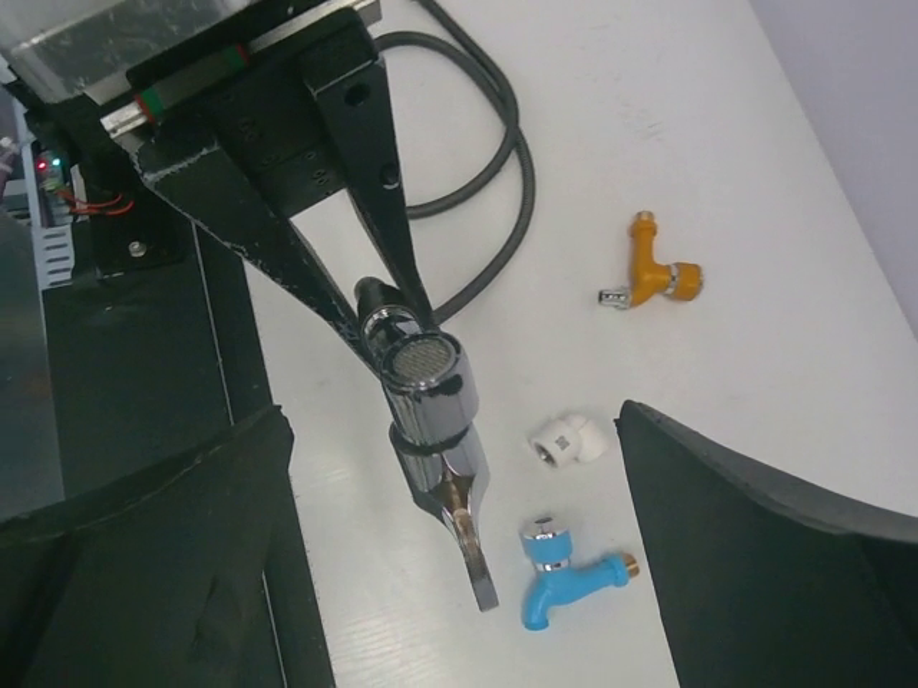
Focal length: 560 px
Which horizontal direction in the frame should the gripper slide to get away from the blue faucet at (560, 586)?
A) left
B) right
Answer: A) left
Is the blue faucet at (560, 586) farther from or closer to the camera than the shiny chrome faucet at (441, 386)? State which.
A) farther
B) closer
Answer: A) farther
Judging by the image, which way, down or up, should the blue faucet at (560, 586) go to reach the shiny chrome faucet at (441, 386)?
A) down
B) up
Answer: B) up
